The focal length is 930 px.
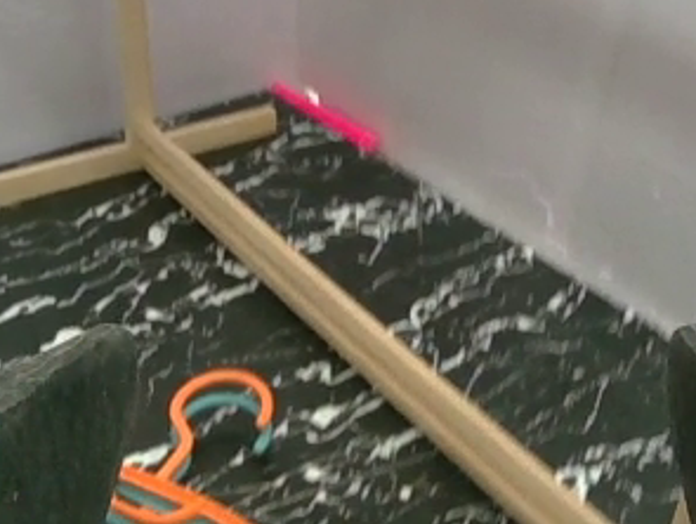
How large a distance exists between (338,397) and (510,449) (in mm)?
137

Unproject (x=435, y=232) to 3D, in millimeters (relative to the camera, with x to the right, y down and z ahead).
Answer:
(75, -25, 785)

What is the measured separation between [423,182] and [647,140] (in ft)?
0.789

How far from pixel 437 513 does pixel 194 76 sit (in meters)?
0.565

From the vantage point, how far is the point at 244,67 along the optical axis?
3.206ft

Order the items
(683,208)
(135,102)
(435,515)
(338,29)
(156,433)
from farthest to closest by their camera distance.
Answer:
(338,29) > (135,102) > (683,208) > (156,433) > (435,515)

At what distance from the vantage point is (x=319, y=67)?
975 mm

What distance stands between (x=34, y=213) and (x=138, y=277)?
131mm

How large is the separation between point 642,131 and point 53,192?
490mm

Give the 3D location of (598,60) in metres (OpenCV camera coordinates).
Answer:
(0.189, -0.153, 0.682)

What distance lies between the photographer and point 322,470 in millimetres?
565

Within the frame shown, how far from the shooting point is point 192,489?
21.72 inches

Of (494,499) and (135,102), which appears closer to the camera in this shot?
(494,499)

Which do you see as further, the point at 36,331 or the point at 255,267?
the point at 255,267

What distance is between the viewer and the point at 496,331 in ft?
2.219

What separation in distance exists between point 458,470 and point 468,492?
0.053 feet

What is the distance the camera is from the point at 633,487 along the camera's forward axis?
0.556 m

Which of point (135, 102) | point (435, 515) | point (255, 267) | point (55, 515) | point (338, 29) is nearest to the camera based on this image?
point (55, 515)

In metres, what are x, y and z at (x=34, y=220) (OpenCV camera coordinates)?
(-0.251, -0.034, 0.779)

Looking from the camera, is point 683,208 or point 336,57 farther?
point 336,57

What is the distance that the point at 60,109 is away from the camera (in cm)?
87.7

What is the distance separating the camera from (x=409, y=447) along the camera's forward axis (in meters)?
0.582

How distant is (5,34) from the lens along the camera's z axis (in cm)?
81.6
